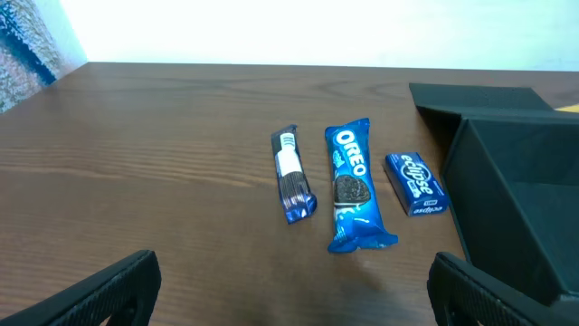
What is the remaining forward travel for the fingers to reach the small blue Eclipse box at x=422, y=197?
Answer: 171 mm
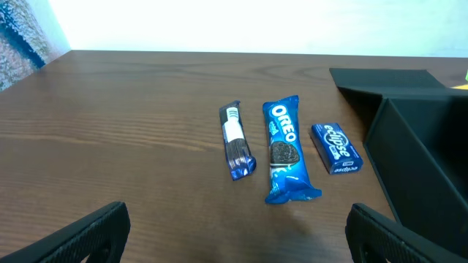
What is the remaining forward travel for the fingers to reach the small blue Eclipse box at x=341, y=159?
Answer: 171 mm
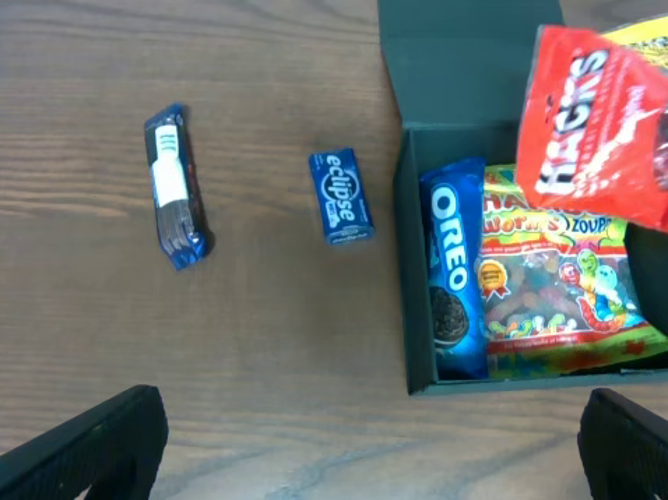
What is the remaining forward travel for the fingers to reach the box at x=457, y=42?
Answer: 431 mm
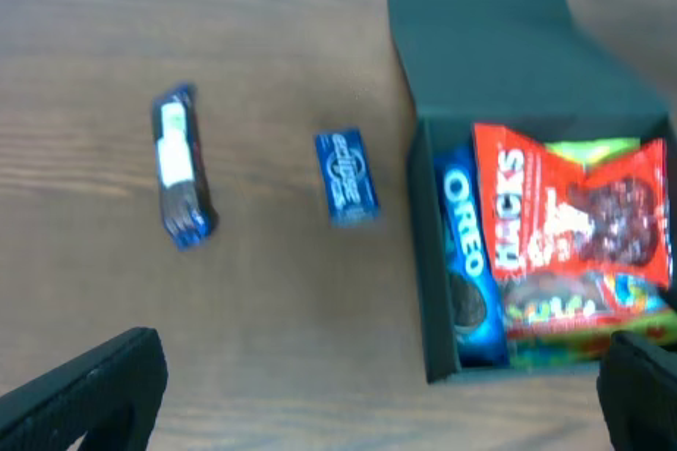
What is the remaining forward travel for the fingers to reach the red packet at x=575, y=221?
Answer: 233 mm
